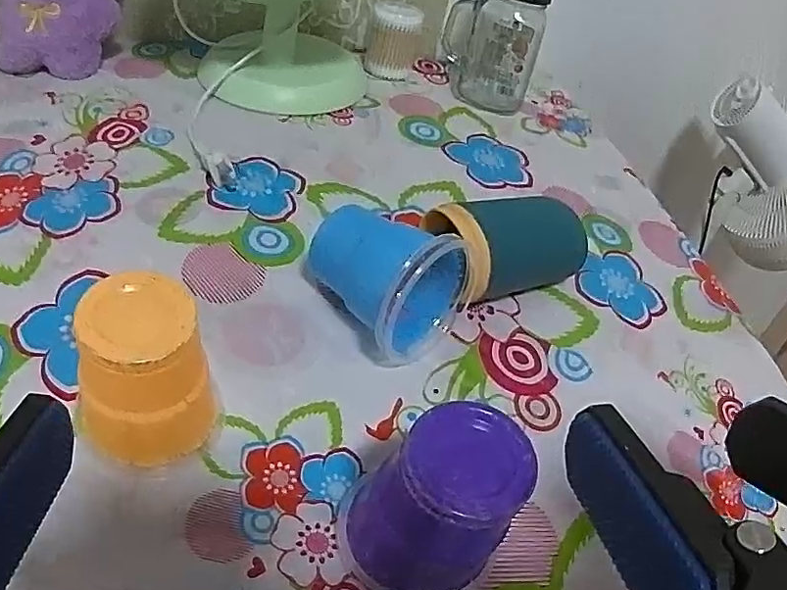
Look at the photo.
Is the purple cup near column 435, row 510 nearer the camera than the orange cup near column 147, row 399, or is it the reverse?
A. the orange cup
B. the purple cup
B

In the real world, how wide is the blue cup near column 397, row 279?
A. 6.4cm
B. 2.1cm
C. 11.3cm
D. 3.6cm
A

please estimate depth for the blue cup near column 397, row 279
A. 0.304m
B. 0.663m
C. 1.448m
A

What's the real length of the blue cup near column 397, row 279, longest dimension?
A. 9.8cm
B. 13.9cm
A

